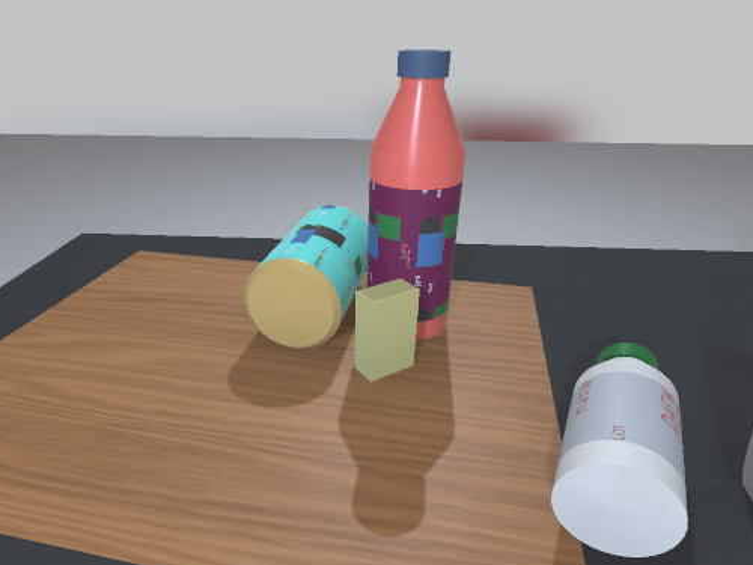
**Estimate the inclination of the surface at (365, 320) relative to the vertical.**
around 0 deg

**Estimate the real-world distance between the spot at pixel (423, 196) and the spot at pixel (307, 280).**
around 0.086 m

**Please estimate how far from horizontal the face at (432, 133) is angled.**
around 64 deg

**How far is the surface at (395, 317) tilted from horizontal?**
around 90 deg

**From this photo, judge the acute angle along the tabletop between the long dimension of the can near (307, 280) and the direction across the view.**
around 80 deg

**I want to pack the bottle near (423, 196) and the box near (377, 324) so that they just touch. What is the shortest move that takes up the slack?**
around 0.018 m

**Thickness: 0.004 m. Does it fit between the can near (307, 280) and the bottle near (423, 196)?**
yep

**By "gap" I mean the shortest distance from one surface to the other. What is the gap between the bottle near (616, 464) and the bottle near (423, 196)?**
around 0.104 m

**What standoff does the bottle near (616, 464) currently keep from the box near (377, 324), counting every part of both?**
around 0.095 m

